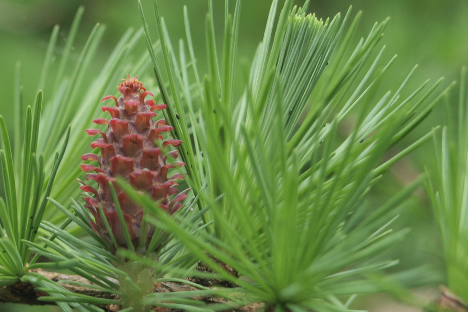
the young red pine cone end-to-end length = 2.3 cm
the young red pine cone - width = 1.4 cm
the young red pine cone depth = 8.3 cm
